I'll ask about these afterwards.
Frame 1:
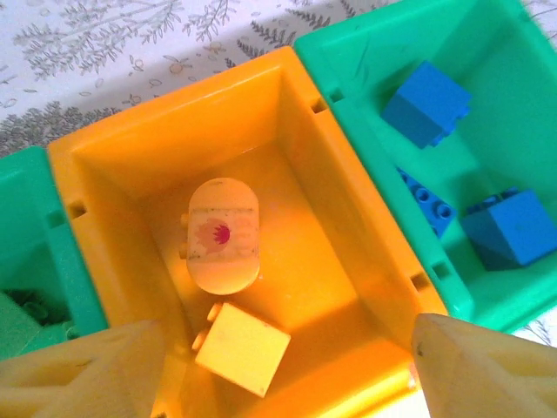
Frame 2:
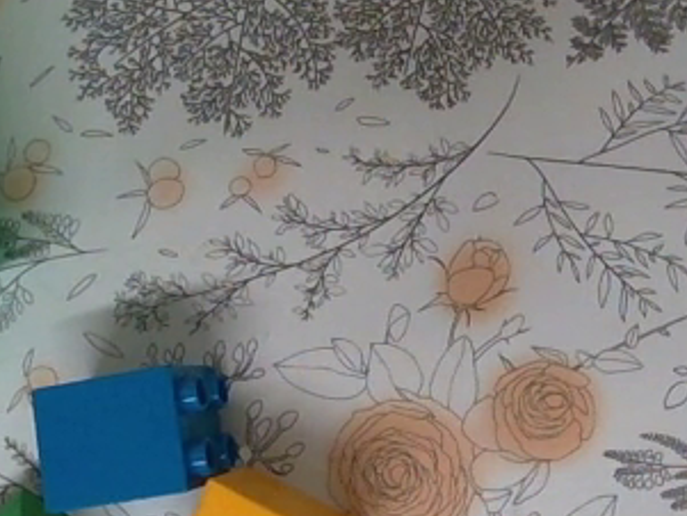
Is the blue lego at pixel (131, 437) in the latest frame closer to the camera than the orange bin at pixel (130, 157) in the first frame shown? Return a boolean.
False
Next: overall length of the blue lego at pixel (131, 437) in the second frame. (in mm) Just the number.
48
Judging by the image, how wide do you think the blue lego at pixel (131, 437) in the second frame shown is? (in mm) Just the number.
31
